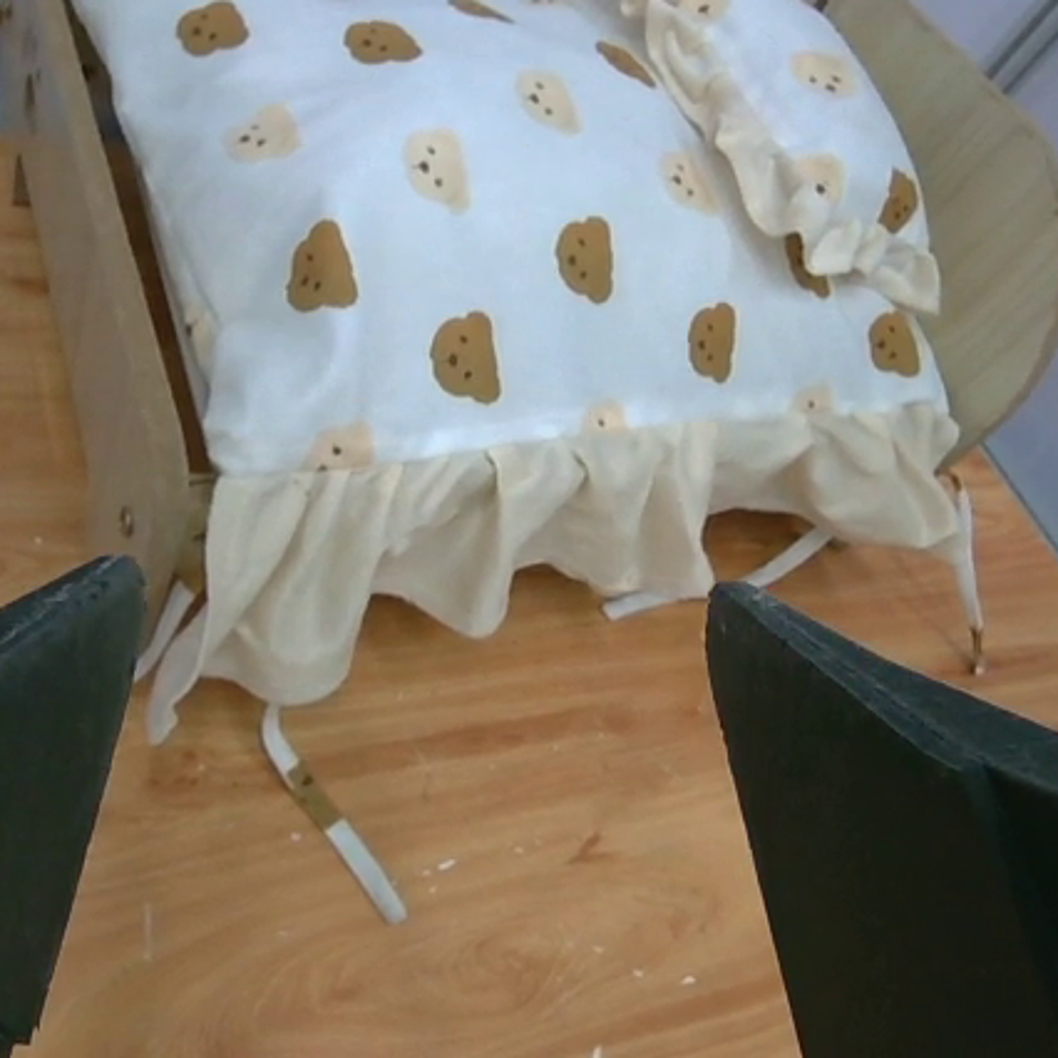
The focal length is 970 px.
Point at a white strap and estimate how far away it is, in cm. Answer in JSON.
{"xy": [274, 741], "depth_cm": 43.2}
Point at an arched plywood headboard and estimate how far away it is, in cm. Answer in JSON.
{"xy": [1002, 214], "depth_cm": 54.5}
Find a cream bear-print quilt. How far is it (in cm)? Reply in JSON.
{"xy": [500, 331], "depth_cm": 42.7}
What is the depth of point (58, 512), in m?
0.473
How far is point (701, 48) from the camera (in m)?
0.526
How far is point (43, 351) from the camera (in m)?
0.527
